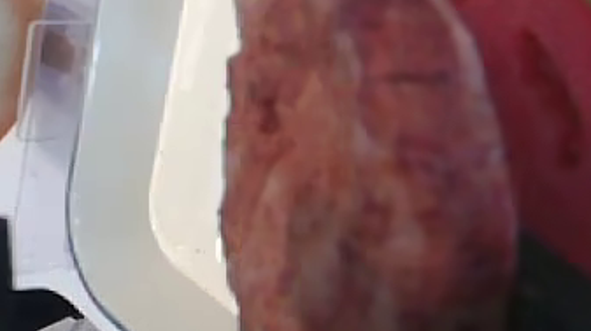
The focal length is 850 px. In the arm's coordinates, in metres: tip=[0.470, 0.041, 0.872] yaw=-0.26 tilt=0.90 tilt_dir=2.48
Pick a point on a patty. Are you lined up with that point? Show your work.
Patty: at (372, 247)
Going straight down, the gripper lands at: (532, 202)
Error right in the picture ≈ 0.028 m (measured parallel to the ground, though from here the point appears left of the landing spot)
Error up in the picture ≈ 0.009 m (measured parallel to the ground, though from here the point appears below the landing spot)
Picture right, in the arm's axes = (cos(yaw), sin(yaw)) = (cos(-0.26), sin(-0.26)) = (0.966, -0.257)
Picture up, in the arm's axes = (-sin(yaw), cos(yaw)) = (0.257, 0.966)
Move = error right × picture right + error up × picture up = 0.028 × (0.966, -0.257) + 0.009 × (0.257, 0.966) = (0.029, 0.001) m
New position = tip + move = (0.470, 0.041) + (0.029, 0.001) = (0.499, 0.042) m
Length of the move = √(0.029² + 0.001²) = 0.029 m
Lined up (within 0.02 m)? 0.029 ≥ 0.02, so no
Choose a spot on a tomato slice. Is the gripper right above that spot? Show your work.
Tomato slice: at (574, 132)
Going straight down, the gripper lands at: (532, 202)
Error right in the picture ≈ 0.025 m
Error up in the picture ≈ 0.019 m
Picture right, in the arm's axes = (cos(yaw), sin(yaw)) = (cos(-0.26), sin(-0.26)) = (0.966, -0.257)
Picture up, in the arm's axes = (-sin(yaw), cos(yaw)) = (0.257, 0.966)
Move = error right × picture right + error up × picture up = 0.025 × (0.966, -0.257) + 0.019 × (0.257, 0.966) = (0.029, 0.012) m
New position = tip + move = (0.470, 0.041) + (0.029, 0.012) = (0.499, 0.053) m
Length of the move = √(0.029² + 0.012²) = 0.031 m
Lined up (within 0.02 m)? 0.031 ≥ 0.02, so no
